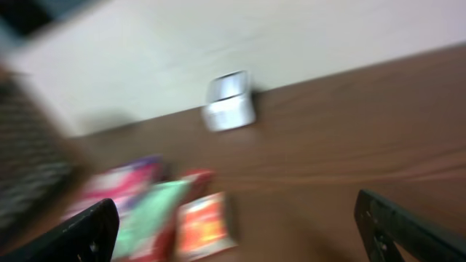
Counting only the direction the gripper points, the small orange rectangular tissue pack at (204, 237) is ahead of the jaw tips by 12.5 cm.
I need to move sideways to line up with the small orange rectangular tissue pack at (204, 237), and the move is 3.1 cm to the left.
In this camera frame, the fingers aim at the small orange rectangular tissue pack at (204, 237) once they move down.
